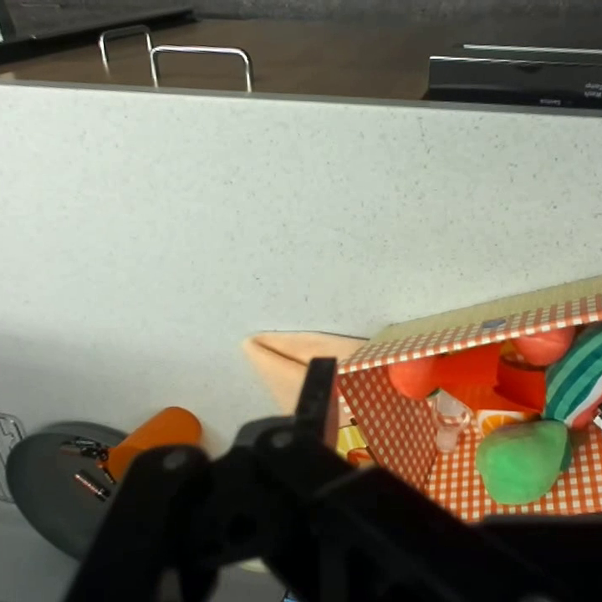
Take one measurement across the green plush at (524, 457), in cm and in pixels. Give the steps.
True size ≈ 6.3 cm
Edges: (517, 423), (533, 501)
Size in the image = √((533 - 517)² + (501 - 423)²) = 80 px
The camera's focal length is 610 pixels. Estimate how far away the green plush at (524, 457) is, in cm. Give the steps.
Depth = focal length · true size / size in the image = 610 · 6.3 / 80 = 48.0 cm
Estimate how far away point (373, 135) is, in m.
0.487
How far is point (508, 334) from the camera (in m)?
0.437
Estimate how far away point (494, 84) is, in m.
0.508
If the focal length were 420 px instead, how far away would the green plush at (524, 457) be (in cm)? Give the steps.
Depth = focal length · true size / size in the image = 420 · 6.3 / 80 = 33.1 cm
